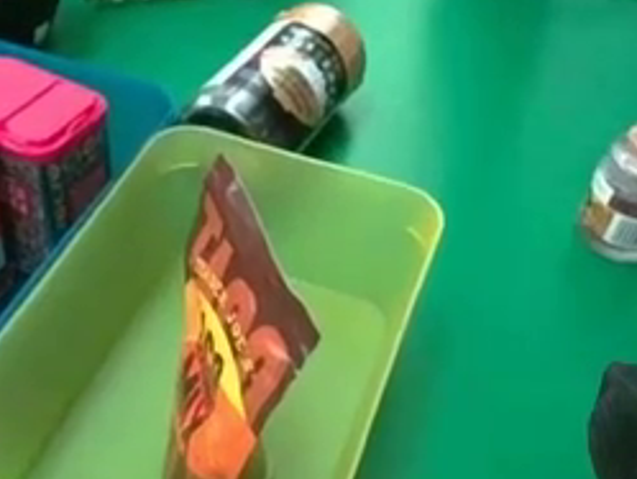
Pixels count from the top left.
Input: The spot at pixel (x=592, y=257) and the spot at pixel (x=72, y=272): which is further from the camera? Answer in a sentence.
Output: My answer is the spot at pixel (x=592, y=257).
Input: How far into the scene is the spot at pixel (x=257, y=49), counting from the camera? Tell me briefly.
Output: Close to 42.4 cm.
Input: From this vantage point, how far off is the spot at pixel (x=584, y=14)? Answer in a sentence.
Output: The camera is 60.7 cm from the spot at pixel (x=584, y=14).
Input: Check: the spot at pixel (x=264, y=462) nearer than 46 cm to camera? Return a boolean.
Output: true
Input: What's the as-the-crow-flies distance from the spot at pixel (x=72, y=272) to the spot at pixel (x=584, y=14)? Tell me briefly.
Output: Approximately 44.2 cm.
Input: Please estimate how far the spot at pixel (x=124, y=226) lies from the spot at pixel (x=264, y=462). Answer in a sentence.
Output: It comes to 11.1 cm.
Input: In three-dimensional space, how far apart are the spot at pixel (x=482, y=175) and the spot at pixel (x=592, y=257)? Answer in a sentence.
Output: I'd say 7.3 cm.
